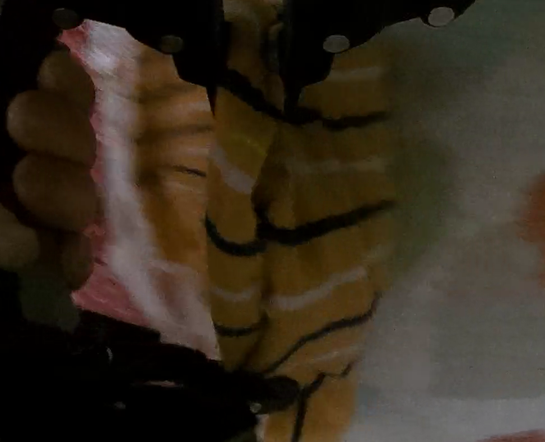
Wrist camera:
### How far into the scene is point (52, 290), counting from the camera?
Close to 8.0 cm.

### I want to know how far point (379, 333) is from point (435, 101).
Approximately 16.0 cm.

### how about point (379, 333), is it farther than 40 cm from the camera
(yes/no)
No

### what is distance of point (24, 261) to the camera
Roughly 7.2 cm from the viewpoint.

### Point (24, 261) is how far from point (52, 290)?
Around 1.3 cm.

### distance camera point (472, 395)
18.2 cm, roughly.

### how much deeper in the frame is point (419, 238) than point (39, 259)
The gap is 11.2 cm.

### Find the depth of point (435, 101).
Point (435, 101) sits about 15.6 cm away.

